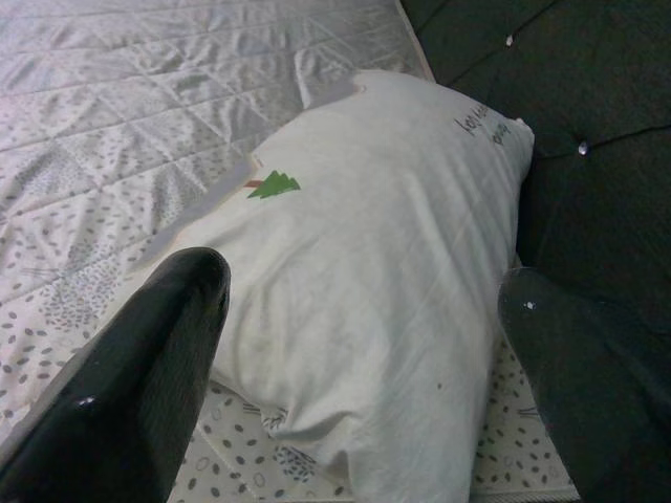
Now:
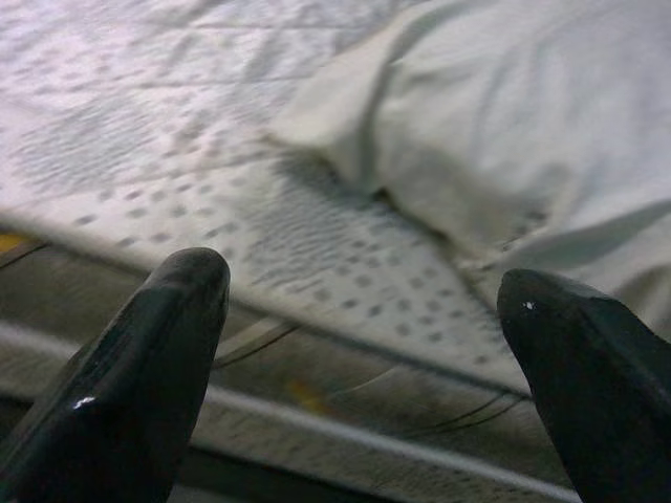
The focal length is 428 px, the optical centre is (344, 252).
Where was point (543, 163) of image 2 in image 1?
[274, 385]
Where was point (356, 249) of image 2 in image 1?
hidden
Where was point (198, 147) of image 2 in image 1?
[28, 372]
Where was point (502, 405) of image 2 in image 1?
out of view
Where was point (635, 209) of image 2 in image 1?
[328, 420]
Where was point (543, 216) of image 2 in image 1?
[282, 418]
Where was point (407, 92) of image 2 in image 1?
hidden
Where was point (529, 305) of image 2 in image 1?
on the gripper
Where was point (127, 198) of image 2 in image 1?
out of view
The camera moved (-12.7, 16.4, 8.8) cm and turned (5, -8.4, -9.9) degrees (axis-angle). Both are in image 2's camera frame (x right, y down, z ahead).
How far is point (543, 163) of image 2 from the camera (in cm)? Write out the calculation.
In image 1: (274, 385)
Lens distortion: small
Without the rotation = (274, 385) rotated by (-5, 8.4, 9.9) degrees = (311, 415)
Shift in y = 415 - 163 = 252 px
Pixels from centre = 415 - 252 = 163 px
Depth = (focal length × move down - pixels from centre × move ahead) / shift = (428 × 16.4 - 163 × 8.8) / 252 = (7019.2 - 1434.4) / 252 = 5584.8 / 252 = 22.2 cm
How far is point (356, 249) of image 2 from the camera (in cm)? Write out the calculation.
In image 1: hidden, so can't triangulate
Depth by eye ≈ 28.1 cm
